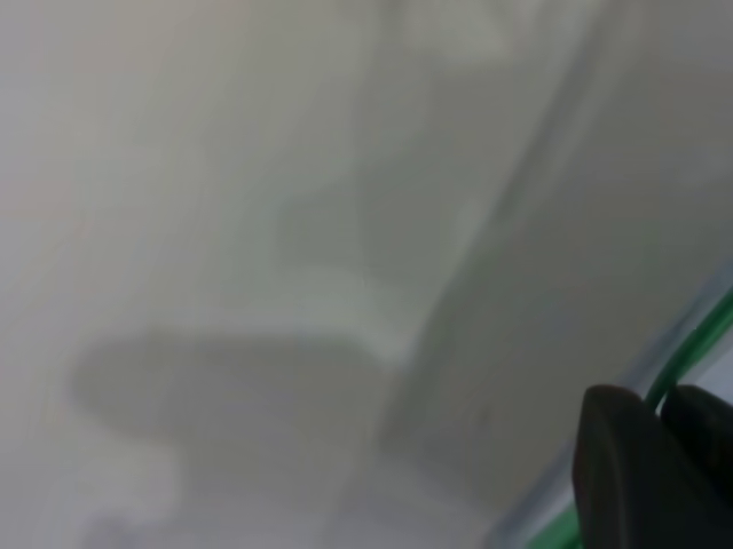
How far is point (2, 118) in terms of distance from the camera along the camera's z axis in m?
0.184
